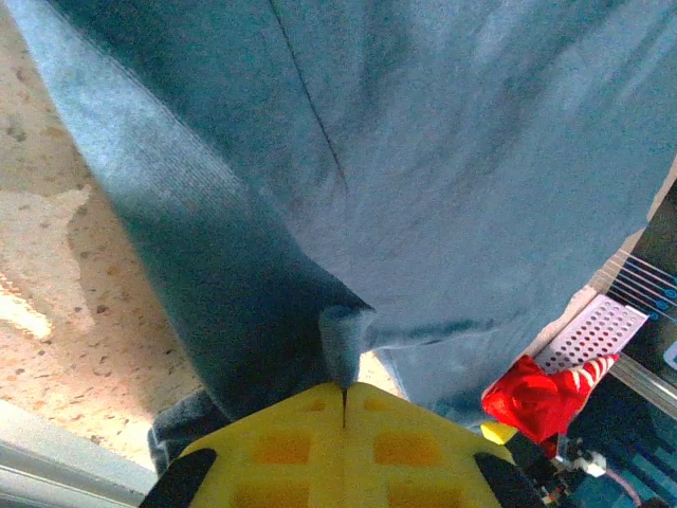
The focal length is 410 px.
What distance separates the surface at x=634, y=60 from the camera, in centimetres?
Maybe 26.4 centimetres.
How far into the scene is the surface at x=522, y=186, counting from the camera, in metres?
The camera is 0.259 metres from the surface at x=522, y=186.
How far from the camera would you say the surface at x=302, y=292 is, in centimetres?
Maybe 12.8 centimetres.
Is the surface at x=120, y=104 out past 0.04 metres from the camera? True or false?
true
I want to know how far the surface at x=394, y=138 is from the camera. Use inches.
Roughly 6.3 inches.
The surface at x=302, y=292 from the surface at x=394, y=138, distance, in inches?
That's roughly 2.9 inches.
